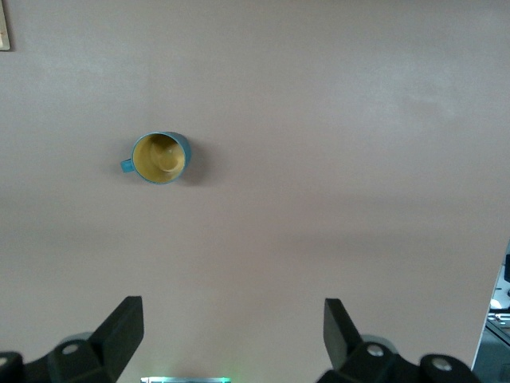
To be in line with the handle, the fingertips should slide 19.5 cm left.
The axial distance from the jaws to the handle is 34.0 cm.
To aim directly at the handle, the end effector must shift, in its own camera frame, up.
